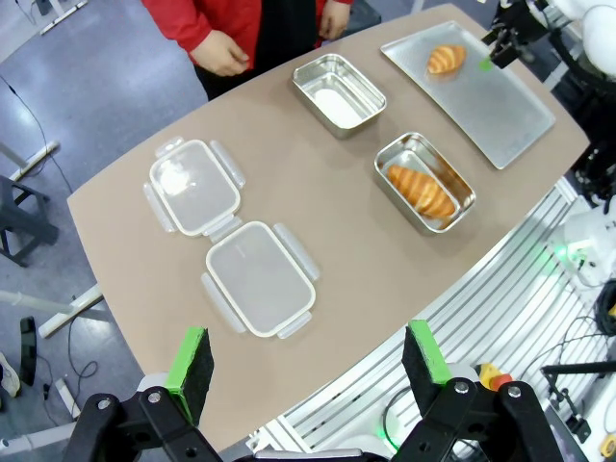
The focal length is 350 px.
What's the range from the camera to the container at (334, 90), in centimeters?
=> about 71.7 cm
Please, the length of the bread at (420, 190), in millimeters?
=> about 130 mm
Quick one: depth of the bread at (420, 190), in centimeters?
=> about 61.0 cm
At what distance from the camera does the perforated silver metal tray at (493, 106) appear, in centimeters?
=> about 73.1 cm
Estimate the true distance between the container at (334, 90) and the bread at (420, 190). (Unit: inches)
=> about 11.6 in
